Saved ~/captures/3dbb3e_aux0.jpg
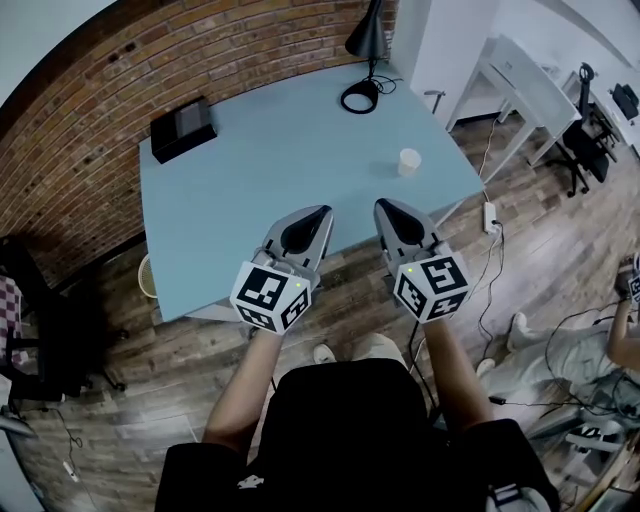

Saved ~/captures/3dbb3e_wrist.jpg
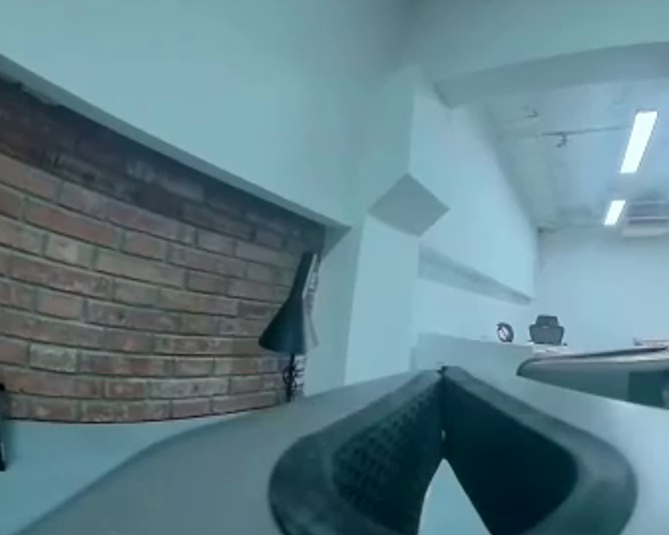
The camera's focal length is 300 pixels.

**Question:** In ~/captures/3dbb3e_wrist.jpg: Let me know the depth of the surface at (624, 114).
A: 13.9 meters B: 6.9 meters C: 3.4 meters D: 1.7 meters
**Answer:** D

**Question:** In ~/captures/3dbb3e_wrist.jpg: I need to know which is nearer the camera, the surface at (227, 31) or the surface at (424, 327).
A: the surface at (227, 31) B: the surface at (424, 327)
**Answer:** A

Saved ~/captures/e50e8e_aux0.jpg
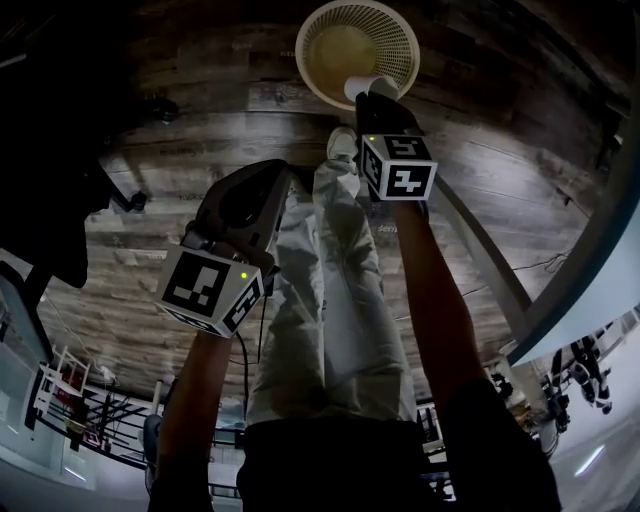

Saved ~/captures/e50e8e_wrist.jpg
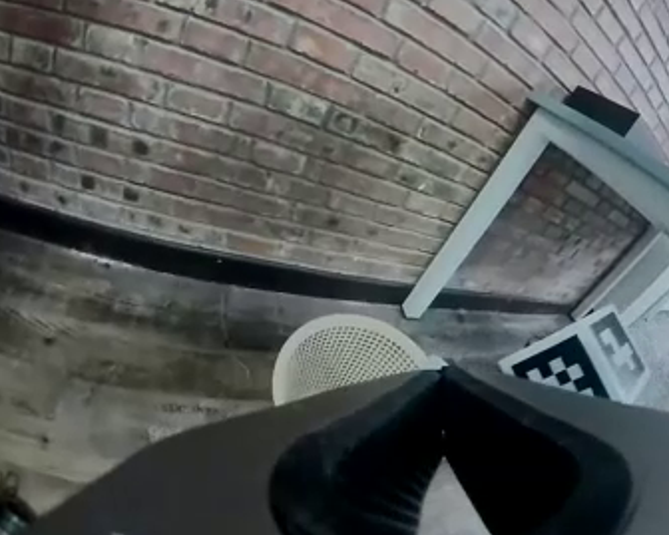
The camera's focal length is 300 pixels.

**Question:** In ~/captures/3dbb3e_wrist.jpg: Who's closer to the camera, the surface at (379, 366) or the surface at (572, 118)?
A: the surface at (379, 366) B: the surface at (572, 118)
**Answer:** A

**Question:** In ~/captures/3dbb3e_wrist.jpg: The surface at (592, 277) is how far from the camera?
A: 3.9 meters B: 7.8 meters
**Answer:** A

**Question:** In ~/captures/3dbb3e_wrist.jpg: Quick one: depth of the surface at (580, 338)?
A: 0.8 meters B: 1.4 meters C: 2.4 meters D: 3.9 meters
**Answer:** D

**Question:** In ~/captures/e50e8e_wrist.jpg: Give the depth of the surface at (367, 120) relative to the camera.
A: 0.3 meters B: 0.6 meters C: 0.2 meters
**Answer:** B

